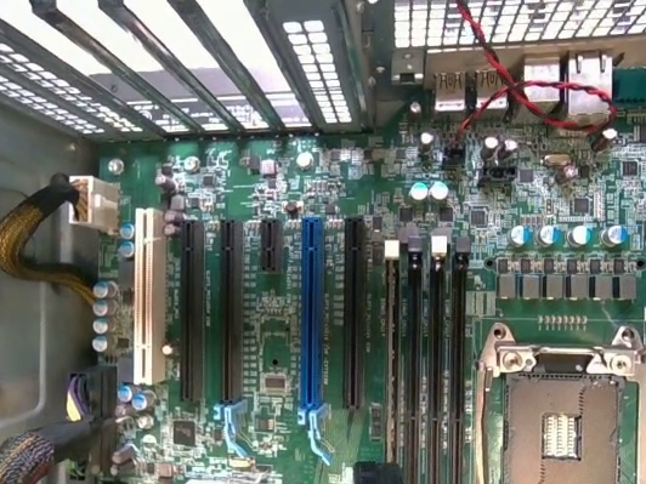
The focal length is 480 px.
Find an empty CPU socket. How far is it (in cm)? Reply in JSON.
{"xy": [559, 430], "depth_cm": 21.9}
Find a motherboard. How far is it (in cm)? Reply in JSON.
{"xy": [268, 352], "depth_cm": 23.8}
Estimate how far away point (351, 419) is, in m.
0.233
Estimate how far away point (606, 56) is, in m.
0.188
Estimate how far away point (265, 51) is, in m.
0.159
